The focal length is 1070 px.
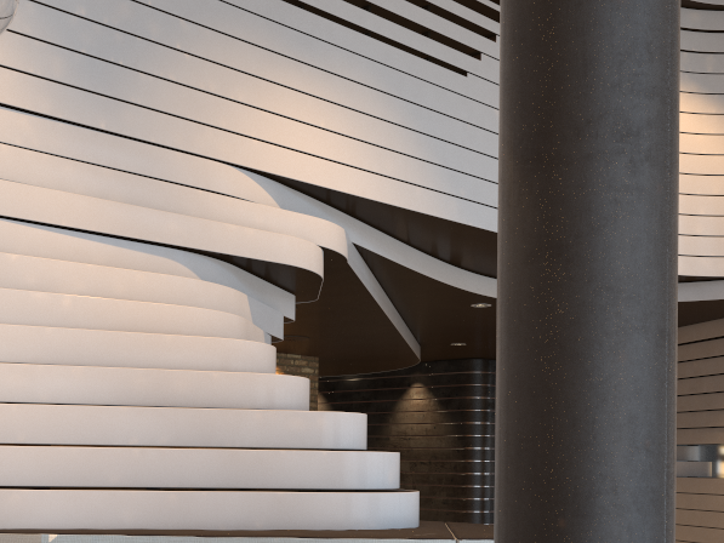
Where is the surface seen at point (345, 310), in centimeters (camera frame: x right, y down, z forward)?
(-15, 35, 945)

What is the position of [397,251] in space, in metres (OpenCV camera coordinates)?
(0.26, -0.14, 8.17)

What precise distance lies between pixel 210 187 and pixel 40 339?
5.40 ft

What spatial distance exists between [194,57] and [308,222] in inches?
46.1

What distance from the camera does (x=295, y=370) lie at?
1324 centimetres

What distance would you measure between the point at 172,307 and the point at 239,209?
107 centimetres

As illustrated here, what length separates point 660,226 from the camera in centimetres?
225

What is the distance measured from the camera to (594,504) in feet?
6.94

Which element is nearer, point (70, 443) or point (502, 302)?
point (502, 302)

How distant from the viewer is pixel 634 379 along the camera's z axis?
85.4 inches

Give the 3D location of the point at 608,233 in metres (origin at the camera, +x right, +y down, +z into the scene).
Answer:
(0.49, -0.07, 2.21)

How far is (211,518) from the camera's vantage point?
4368mm

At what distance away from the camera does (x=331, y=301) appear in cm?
889

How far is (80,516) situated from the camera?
13.9ft

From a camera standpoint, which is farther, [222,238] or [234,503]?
[222,238]

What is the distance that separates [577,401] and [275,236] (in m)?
4.20

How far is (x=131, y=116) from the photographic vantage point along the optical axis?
18.7 feet

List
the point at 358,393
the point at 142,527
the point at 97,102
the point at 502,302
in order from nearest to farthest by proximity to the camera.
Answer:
1. the point at 502,302
2. the point at 142,527
3. the point at 97,102
4. the point at 358,393

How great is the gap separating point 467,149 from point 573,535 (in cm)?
587

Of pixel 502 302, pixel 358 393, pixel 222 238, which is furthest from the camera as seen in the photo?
pixel 358 393

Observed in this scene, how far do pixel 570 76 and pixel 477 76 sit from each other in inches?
228

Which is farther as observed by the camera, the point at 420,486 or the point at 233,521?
the point at 420,486

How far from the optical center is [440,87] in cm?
767
